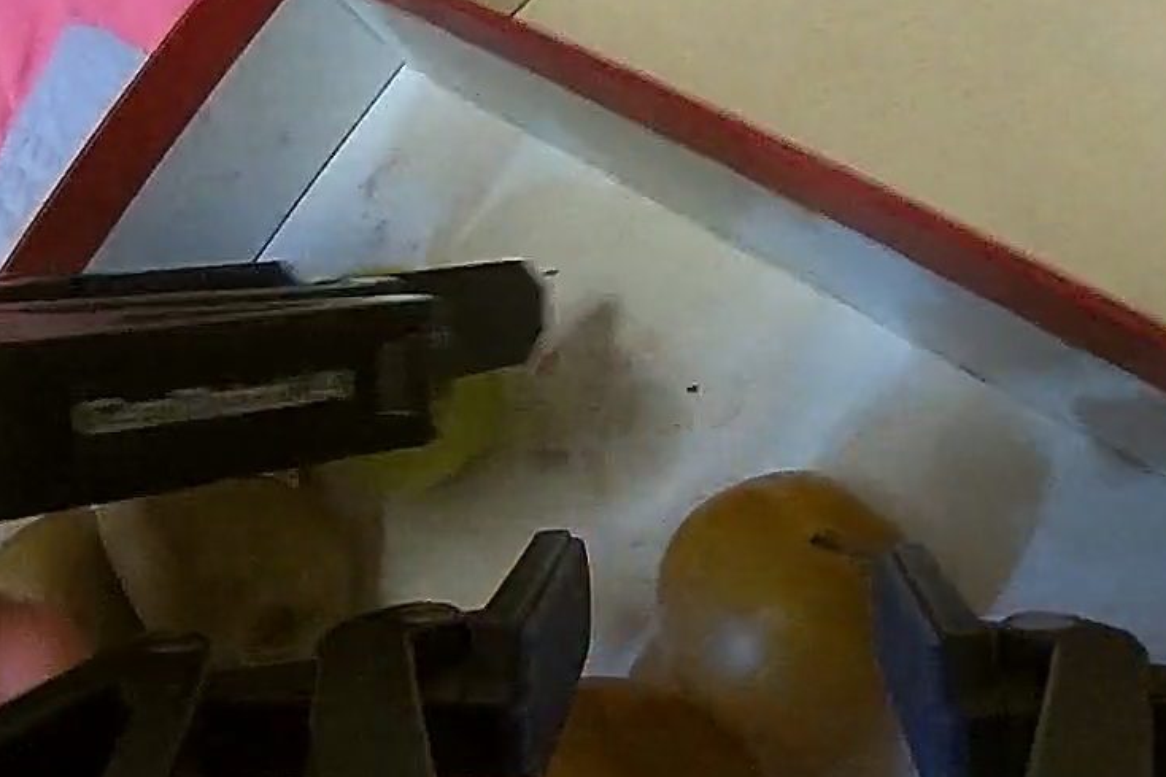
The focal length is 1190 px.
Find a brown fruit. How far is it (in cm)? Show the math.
Location: (761, 571)
Edges: (767, 767), (780, 473)
Size in pixels = √((780 − 767)² + (767 − 473)²) = 294 px
Real size ≈ 4.9 cm
Depth = focal length × real size ÷ size in pixels = 1190 × 4.9 ÷ 294 = 19.8 cm
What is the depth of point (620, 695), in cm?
18.2
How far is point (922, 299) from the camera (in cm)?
20.3
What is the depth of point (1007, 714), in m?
0.096
